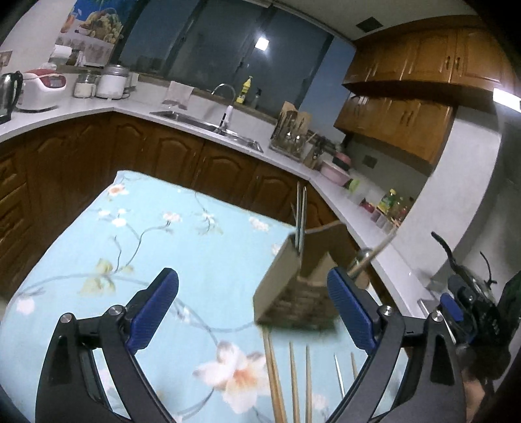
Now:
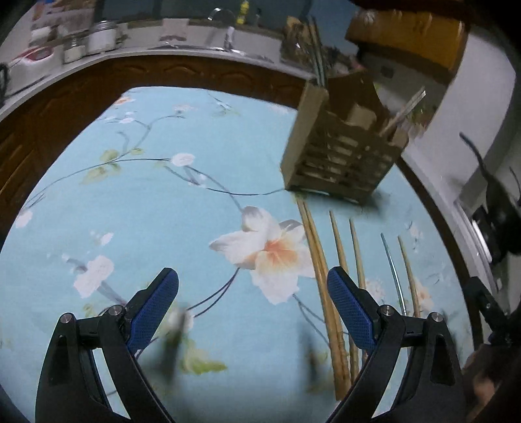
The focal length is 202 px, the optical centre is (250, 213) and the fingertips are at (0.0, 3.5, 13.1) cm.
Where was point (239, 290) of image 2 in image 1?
[212, 405]
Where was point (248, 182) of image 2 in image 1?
[224, 316]
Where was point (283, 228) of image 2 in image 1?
[249, 359]
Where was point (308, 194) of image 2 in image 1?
[273, 327]
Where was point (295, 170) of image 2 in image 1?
[265, 312]
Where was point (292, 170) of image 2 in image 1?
[262, 312]
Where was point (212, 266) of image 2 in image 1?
[194, 388]
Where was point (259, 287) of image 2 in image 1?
[227, 403]
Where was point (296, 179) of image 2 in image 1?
[264, 318]
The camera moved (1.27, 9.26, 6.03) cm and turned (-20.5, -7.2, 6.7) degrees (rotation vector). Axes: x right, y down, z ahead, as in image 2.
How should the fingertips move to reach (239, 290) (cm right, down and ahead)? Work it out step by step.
Same point in image 1: (212, 405)
Lens distortion: too large to triangulate
Depth ≈ 16.1 cm
Right of the camera ≈ -1.0 cm
Down from the camera ≈ 6.5 cm
Offset = (right, down, depth) - fingertips = (-1.0, 6.5, 16.1) - (0.0, 3.5, 13.1) = (-1.0, 3.0, 3.0) cm
Would closing now pinch that exact spot? no
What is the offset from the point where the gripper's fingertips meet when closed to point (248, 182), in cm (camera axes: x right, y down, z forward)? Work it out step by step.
Same point in image 1: (224, 316)
Lens distortion: too large to triangulate
Depth ≈ 25.3 cm
Right of the camera = (x - centre x) · depth / focal length = (248 - 250) · 25.3 / 202 = -0.3 cm
Down from the camera = (y - centre y) · depth / focal length = (182 - 213) · 25.3 / 202 = -3.9 cm
Offset = (right, down, depth) - fingertips = (-0.3, -3.9, 25.3) - (0.0, 3.5, 13.1) = (-0.3, -7.4, 12.2) cm
Would closing now pinch that exact spot? no
